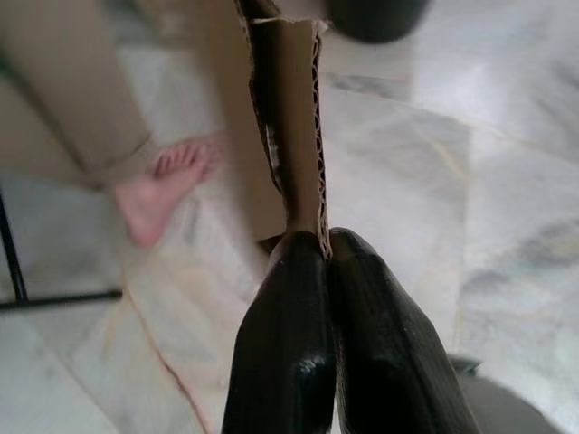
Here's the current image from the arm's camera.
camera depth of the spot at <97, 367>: 69 cm
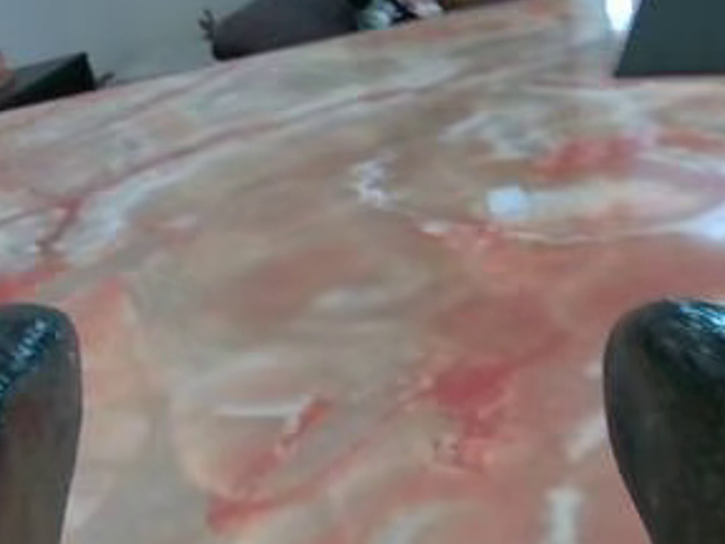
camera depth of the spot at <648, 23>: 56 cm
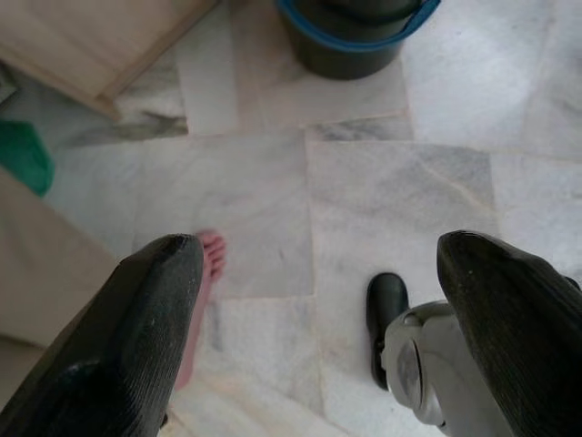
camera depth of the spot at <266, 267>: 68 cm
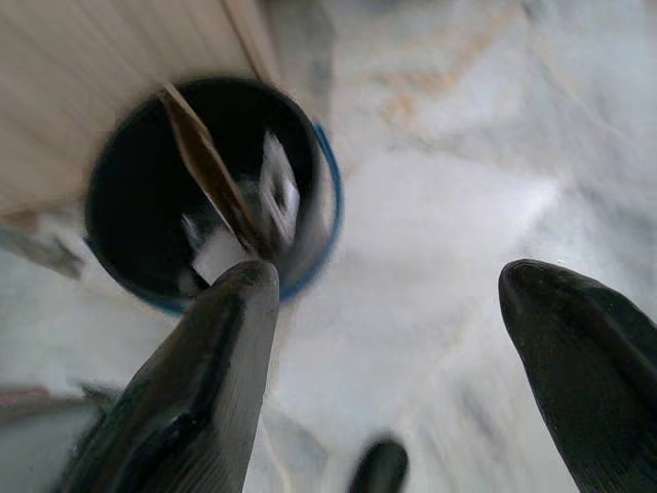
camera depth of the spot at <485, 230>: 70 cm
